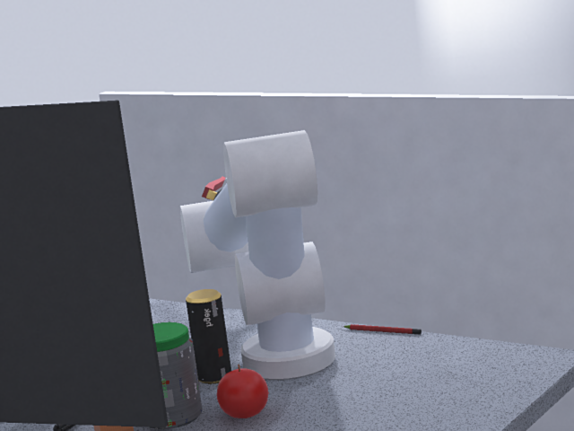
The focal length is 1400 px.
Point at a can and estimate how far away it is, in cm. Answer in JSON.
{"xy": [208, 335], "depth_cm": 205.6}
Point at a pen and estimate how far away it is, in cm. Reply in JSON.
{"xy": [384, 329], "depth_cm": 220.1}
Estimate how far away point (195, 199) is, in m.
2.864
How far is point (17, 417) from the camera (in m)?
1.668
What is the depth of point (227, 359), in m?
2.081
